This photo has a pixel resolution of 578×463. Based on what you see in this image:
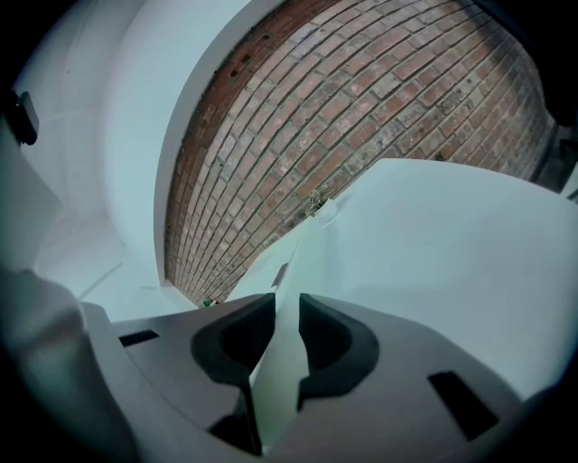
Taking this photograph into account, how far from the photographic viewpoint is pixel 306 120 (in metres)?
0.374

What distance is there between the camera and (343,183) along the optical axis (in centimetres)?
43.3

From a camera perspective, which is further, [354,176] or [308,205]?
[308,205]

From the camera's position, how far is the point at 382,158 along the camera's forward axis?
0.352 m

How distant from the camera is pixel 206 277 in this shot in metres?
0.991

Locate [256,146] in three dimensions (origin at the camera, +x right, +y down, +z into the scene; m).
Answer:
(-0.122, -0.302, 0.455)

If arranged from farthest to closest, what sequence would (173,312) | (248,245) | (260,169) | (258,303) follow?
1. (173,312)
2. (248,245)
3. (260,169)
4. (258,303)

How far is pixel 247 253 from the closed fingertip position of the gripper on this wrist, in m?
0.649

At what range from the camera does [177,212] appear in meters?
0.750

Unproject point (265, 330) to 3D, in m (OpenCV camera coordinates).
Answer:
(-0.018, 0.077, 0.088)

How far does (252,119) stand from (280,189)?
11.11 inches

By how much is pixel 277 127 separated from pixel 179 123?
1.392ft

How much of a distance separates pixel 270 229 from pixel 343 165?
38.7cm

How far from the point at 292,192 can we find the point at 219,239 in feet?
1.665

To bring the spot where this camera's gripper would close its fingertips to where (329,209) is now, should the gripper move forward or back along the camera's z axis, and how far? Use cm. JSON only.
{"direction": "forward", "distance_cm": 21.1}

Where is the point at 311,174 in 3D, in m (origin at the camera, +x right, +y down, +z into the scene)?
(0.076, -0.185, 0.451)

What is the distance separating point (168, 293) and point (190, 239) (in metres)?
1.375

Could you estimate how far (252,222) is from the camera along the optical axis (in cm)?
61.1

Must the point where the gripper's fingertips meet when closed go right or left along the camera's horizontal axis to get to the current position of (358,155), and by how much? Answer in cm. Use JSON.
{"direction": "right", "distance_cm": 22.8}

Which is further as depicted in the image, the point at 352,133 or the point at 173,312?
the point at 173,312

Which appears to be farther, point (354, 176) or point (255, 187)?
point (255, 187)

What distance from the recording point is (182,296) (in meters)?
1.488

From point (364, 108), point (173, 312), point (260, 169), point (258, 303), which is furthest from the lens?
point (173, 312)

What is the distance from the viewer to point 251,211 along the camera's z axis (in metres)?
0.585

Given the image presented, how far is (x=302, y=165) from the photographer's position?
0.444 m

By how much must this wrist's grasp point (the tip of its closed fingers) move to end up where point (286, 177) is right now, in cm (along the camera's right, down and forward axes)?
(-0.2, -23.5, 37.3)

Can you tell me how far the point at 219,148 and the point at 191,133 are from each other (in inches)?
7.71
